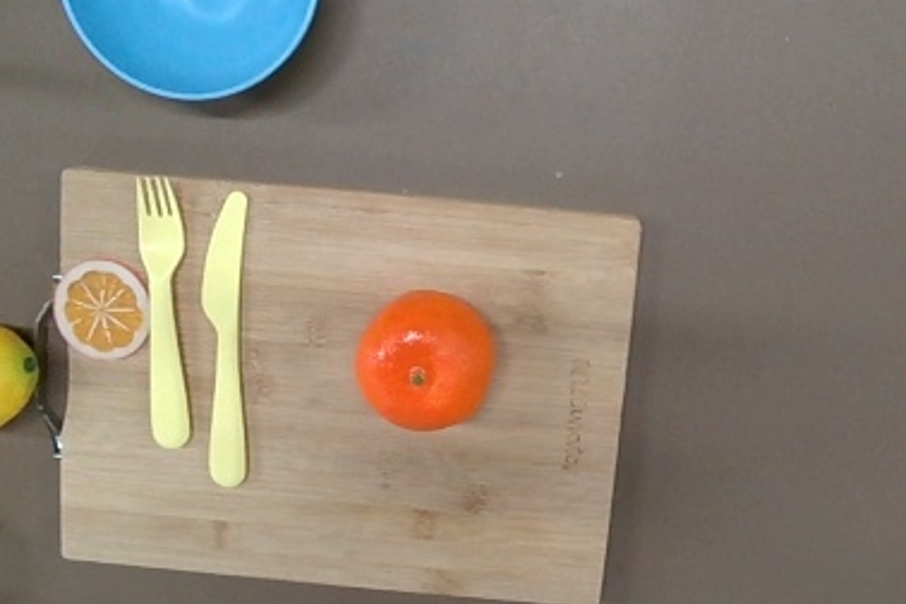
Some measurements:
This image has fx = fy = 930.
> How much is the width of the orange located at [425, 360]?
The orange located at [425, 360]: about 7.2 centimetres.
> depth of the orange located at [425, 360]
Roughly 47.6 centimetres.
